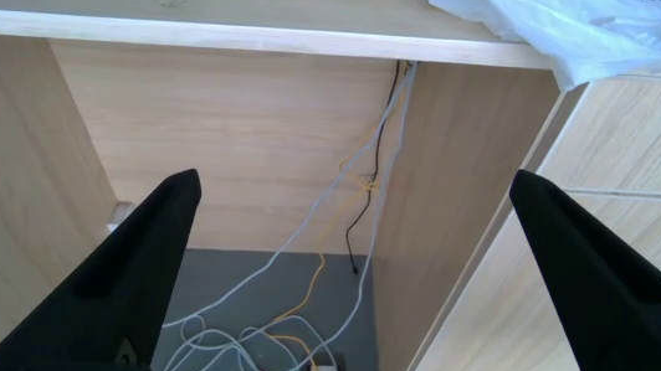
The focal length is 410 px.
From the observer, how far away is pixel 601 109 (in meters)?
0.37

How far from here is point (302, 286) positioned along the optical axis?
1.25 meters

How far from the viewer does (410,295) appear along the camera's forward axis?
0.85m

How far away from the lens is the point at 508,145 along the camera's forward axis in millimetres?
486

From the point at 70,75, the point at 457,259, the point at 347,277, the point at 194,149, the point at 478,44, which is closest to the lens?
the point at 478,44

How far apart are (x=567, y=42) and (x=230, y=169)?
38.56 inches

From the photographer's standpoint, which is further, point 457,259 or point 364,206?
point 364,206

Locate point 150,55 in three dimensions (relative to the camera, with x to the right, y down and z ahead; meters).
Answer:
(-0.382, -0.277, 0.885)

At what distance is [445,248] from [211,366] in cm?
77.1

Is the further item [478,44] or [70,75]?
[70,75]

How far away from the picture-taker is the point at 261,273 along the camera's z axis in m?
1.27

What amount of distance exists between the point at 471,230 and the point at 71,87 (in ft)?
2.98

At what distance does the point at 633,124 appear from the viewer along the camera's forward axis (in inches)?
14.99

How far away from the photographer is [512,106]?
481mm

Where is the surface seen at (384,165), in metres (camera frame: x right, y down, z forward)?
(0.137, -0.048, 1.047)

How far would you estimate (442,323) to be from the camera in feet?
2.17

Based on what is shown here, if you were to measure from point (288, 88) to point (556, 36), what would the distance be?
77.3 centimetres

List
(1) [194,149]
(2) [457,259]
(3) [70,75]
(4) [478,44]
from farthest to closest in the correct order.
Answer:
(1) [194,149] → (3) [70,75] → (2) [457,259] → (4) [478,44]

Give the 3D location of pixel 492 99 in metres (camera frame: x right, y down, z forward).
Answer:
(0.209, -0.109, 0.534)

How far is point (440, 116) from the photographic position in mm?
727

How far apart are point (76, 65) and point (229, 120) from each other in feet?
1.12

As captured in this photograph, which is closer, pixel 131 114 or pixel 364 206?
pixel 131 114

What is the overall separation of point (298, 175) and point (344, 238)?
0.906 feet
